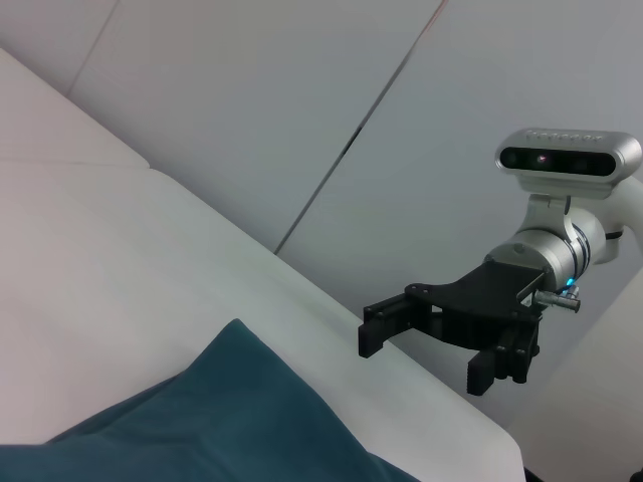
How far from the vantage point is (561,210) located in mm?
483

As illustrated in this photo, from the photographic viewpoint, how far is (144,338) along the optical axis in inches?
17.57

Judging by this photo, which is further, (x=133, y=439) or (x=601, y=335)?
(x=601, y=335)

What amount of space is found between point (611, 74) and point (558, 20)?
0.295 ft

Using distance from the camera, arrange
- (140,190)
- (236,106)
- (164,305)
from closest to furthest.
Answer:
(164,305), (140,190), (236,106)

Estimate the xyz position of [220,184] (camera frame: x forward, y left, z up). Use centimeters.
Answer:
(87.5, 13.5, 8.7)

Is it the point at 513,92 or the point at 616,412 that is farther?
the point at 616,412

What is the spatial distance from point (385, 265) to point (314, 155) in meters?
0.179

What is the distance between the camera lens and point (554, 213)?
0.487 metres

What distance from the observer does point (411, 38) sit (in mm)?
781

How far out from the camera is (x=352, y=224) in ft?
2.733

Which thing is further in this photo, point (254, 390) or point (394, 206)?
point (394, 206)

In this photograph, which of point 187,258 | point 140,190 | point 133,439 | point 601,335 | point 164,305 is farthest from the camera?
point 601,335

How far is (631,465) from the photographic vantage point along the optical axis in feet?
7.629

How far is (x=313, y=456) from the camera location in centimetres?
40.9

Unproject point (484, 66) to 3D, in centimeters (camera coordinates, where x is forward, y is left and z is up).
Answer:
(76.3, -21.0, 22.1)

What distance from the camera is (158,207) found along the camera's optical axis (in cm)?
71.6

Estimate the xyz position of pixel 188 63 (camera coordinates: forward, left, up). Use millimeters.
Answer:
(865, 178, 256)

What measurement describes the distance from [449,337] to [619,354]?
82.54 inches

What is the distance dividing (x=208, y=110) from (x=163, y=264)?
35.1 cm

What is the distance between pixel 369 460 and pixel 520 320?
15.1 cm

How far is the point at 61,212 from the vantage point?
0.553m

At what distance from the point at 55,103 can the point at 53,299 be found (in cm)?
50.9
